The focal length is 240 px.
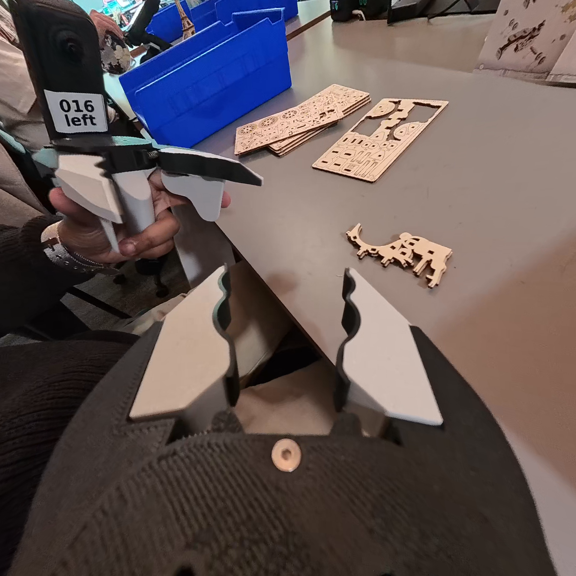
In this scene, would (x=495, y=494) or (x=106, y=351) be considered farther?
(x=106, y=351)

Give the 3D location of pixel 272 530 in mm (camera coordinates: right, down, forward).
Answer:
(-3, 41, 40)

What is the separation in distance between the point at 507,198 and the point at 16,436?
0.39 metres

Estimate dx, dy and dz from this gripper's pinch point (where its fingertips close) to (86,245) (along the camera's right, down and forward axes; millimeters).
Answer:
(-191, -26, 77)

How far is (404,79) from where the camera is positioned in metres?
0.37

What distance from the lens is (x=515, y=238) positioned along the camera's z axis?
186 millimetres

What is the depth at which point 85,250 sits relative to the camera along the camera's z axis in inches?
9.29

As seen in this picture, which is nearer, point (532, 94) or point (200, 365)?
point (200, 365)

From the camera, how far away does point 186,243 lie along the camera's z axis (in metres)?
0.85

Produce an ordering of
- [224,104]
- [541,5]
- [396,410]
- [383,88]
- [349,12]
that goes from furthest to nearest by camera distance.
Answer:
[349,12] > [224,104] > [383,88] > [541,5] > [396,410]

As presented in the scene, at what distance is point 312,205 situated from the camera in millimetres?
273

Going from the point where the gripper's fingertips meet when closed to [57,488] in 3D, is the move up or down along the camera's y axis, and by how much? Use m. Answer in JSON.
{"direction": "down", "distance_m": 0.054}

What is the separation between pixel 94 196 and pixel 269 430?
0.25 m

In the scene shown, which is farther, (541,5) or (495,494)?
(541,5)

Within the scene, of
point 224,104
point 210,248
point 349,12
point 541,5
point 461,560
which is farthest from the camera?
point 210,248

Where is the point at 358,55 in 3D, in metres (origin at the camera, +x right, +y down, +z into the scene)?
(0.136, -0.453, 0.470)

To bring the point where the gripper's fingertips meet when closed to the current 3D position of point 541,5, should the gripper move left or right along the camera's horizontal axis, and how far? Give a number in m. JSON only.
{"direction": "right", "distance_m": 0.270}

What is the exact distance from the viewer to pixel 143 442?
55 mm

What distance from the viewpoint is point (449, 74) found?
1.114ft

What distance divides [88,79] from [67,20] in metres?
0.03

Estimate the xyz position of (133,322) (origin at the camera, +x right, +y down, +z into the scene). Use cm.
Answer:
(-22.8, 5.1, 35.5)

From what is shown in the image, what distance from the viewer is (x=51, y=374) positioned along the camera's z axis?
0.18 meters

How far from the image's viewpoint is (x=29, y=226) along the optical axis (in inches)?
9.38

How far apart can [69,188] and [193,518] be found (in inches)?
6.85

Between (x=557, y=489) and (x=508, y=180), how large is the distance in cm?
22.9

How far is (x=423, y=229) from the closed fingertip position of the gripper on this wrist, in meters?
0.14

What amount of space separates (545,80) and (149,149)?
0.44 meters
